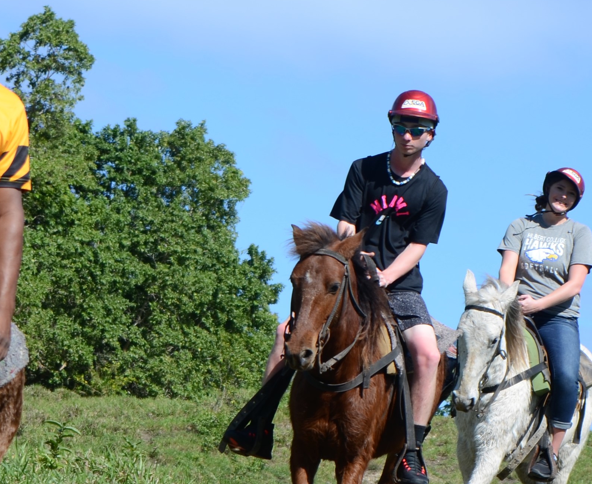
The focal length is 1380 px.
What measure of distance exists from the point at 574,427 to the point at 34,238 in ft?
119

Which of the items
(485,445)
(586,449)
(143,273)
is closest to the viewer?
(485,445)

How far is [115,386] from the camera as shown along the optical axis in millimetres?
45425

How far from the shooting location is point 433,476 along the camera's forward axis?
20777mm

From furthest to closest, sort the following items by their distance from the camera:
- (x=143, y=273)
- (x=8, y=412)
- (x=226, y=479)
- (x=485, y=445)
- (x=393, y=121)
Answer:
(x=143, y=273), (x=226, y=479), (x=485, y=445), (x=393, y=121), (x=8, y=412)

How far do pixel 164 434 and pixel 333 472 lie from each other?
277 centimetres

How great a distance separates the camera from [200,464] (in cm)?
1918

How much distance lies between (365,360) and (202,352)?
4096 cm

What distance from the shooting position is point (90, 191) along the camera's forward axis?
178ft

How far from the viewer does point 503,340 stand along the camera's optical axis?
36.2 ft

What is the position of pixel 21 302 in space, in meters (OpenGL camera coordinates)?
(-8.90, -1.96, -44.29)

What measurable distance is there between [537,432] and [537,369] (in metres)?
0.65

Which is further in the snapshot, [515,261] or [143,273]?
[143,273]

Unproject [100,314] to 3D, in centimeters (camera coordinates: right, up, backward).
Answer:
(-681, -253, -4786)

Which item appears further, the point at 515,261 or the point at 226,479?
the point at 226,479

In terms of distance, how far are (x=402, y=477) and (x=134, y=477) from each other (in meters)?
3.07

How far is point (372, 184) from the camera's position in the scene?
379 inches

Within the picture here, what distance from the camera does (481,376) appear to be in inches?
417

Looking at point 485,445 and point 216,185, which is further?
point 216,185

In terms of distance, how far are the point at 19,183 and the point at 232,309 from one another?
4747cm

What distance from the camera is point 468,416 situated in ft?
36.9

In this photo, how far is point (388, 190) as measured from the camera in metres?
9.48

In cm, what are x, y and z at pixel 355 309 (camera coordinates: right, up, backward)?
(38, -43, -883)
